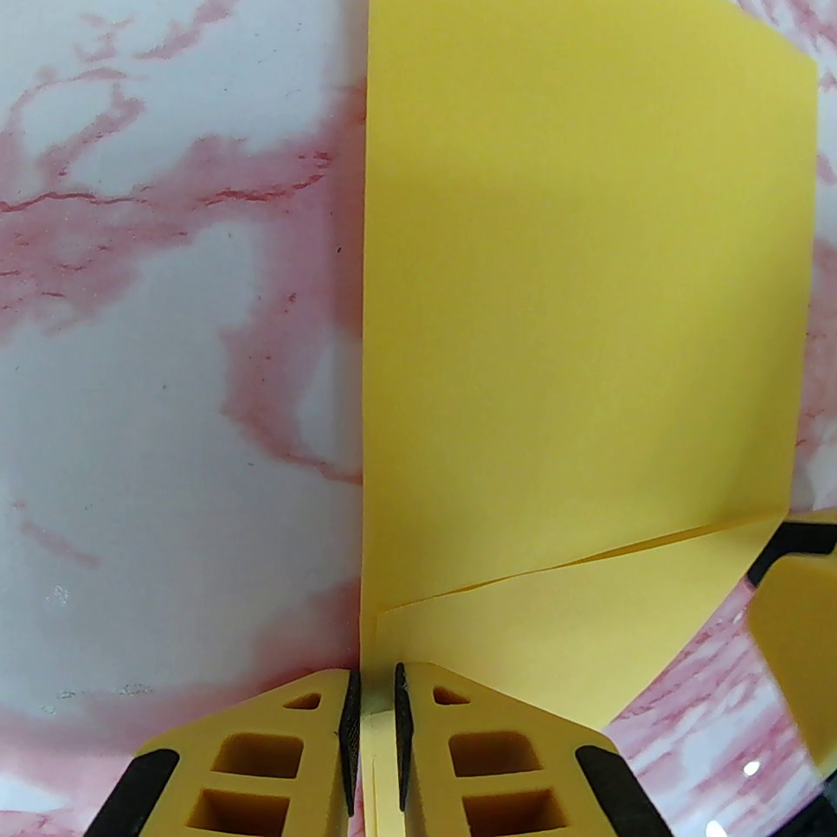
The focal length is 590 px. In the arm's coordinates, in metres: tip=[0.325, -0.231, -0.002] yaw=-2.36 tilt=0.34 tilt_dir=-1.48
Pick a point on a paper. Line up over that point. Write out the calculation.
Paper: pixel (578, 295)
Spot straight below the gripper: (340, 666)
Gap right in the picture ≈ 0.034 m
Gap up in the picture ≈ 0.062 m
Picture right, in the arm's axes = (cos(yaw), sin(yaw)) = (cos(-2.36), sin(-2.36)) = (-0.710, -0.704)
Picture up, in the arm's axes = (-sin(yaw), cos(yaw)) = (0.704, -0.710)
Move = gap right · picture right + gap up · picture up = 0.034 · (-0.710, -0.704) + 0.062 · (0.704, -0.710) = (0.020, -0.068) m
Goal = tip + move = (0.325, -0.231) + (0.020, -0.068) = (0.345, -0.299) m
Distance to move = √(0.020² + (-0.068)²) = 0.071 m
Lined up already (within 0.02 m)? 0.071 ≥ 0.02, so no
